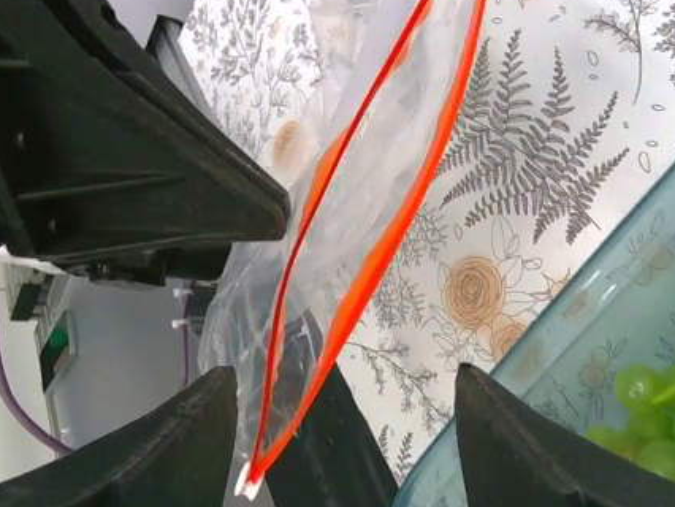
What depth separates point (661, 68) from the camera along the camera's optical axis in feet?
0.890

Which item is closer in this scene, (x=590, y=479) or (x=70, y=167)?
(x=590, y=479)

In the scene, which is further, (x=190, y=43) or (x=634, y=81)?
(x=190, y=43)

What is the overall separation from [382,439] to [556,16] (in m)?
0.253

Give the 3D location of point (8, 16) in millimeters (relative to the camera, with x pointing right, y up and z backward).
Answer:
(-80, 58, -157)

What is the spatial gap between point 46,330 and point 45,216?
83.8 centimetres

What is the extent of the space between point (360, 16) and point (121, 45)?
273mm

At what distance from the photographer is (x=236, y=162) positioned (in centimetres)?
19.8

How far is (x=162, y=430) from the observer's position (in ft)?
0.326

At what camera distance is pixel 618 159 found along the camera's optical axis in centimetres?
28.1

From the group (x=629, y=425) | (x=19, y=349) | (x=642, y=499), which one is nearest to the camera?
(x=642, y=499)

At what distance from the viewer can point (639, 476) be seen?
8.1 cm

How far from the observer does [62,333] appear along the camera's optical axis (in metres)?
0.875

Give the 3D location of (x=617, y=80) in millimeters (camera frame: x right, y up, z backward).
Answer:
(128, 79, -287)

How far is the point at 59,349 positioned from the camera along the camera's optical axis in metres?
0.877

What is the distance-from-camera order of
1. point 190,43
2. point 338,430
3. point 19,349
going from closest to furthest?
point 338,430 → point 190,43 → point 19,349

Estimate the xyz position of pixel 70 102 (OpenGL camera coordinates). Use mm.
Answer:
(-75, 42, -180)

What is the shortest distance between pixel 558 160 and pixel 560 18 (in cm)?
7.2

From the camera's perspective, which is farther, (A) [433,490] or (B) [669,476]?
(A) [433,490]

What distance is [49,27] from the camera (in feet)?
0.544

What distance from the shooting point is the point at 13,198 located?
185 mm

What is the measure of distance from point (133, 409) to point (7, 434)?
1912 mm
